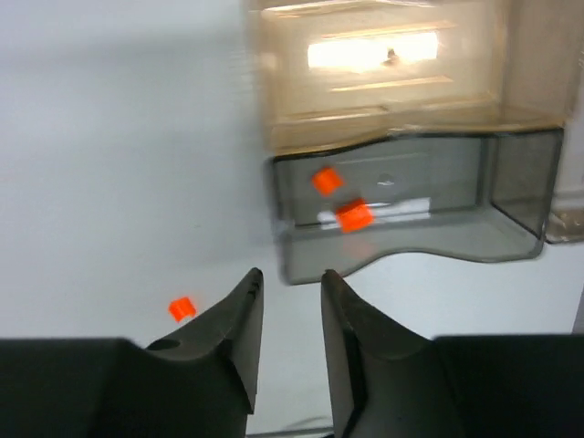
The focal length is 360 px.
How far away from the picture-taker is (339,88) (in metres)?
0.233

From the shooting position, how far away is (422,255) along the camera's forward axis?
286 millimetres

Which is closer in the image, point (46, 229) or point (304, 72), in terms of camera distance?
point (304, 72)

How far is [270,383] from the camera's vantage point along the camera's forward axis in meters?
0.338

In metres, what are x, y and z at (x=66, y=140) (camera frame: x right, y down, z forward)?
(-0.156, -0.055, 0.241)

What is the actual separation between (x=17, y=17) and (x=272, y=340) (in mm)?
288

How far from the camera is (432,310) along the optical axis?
309 mm

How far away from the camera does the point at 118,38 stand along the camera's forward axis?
21.7cm

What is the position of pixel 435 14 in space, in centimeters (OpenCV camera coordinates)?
(8.5, -12.7, 21.7)

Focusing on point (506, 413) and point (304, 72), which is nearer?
point (506, 413)

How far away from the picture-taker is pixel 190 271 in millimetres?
286

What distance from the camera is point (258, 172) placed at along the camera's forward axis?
10.02 inches

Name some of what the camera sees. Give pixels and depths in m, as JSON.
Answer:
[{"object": "containers", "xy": [511, 195], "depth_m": 0.238}]

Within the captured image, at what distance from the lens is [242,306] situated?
0.328 ft

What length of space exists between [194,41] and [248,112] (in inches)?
2.08

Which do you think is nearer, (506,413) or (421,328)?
(506,413)

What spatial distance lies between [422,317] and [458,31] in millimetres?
221

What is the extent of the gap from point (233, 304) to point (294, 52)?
0.179m
